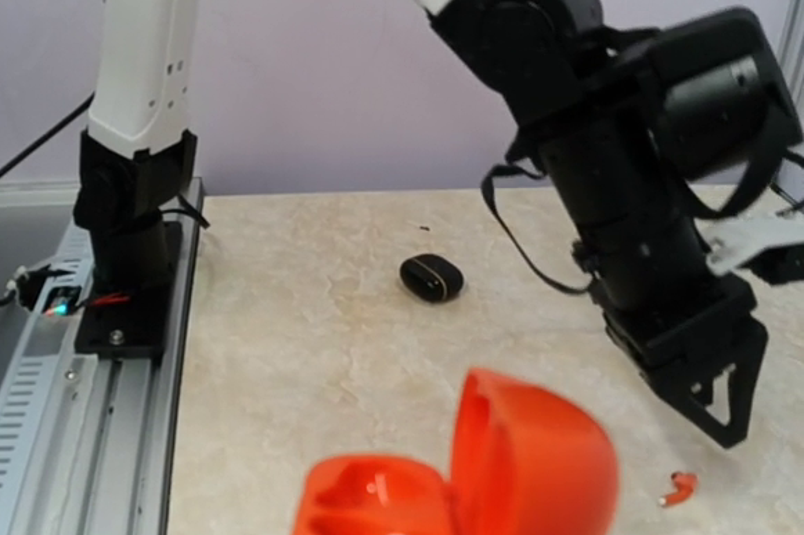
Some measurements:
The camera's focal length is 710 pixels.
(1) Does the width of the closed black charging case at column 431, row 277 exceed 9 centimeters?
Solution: Nope.
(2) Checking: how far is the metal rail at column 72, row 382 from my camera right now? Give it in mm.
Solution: 486 millimeters.
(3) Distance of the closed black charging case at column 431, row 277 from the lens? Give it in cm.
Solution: 59.3 centimeters.
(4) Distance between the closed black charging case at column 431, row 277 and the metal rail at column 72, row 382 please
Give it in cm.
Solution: 29.8 centimeters.
